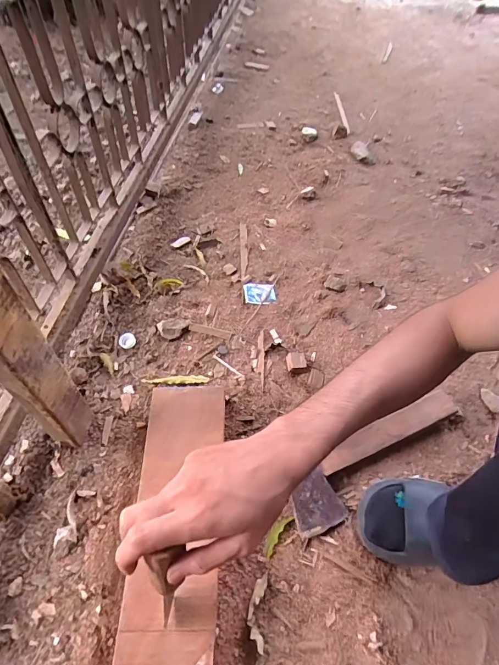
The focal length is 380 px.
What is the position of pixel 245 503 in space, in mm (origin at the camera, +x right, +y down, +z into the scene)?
(-3, 130, 289)

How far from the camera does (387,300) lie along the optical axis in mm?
829

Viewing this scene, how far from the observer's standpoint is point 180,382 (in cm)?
67.9

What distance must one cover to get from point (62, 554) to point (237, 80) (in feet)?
5.295

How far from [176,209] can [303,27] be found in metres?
1.720

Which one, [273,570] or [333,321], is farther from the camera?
[333,321]

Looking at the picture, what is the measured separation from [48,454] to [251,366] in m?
0.366

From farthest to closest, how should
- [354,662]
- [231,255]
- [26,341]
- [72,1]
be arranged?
[231,255]
[72,1]
[354,662]
[26,341]

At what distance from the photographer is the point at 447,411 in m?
0.649

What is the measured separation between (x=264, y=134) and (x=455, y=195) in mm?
611

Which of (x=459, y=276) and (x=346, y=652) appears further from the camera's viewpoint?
(x=459, y=276)

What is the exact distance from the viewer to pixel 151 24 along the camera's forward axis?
2.983 feet

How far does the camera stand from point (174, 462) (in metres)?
0.553

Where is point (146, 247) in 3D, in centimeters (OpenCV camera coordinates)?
(-24.5, -20.4, 89.9)

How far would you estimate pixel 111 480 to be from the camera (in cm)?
57.9

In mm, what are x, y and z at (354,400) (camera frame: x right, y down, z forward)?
(95, 62, 342)

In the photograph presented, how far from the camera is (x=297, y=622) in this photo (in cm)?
48.3

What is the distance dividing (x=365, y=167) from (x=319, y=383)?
0.759m

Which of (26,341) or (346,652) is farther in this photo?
(346,652)

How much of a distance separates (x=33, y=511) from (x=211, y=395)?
1.000 ft

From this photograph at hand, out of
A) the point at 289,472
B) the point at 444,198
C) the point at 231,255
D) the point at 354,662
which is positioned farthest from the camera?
the point at 444,198

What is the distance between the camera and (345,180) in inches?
43.04

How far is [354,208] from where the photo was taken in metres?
1.029
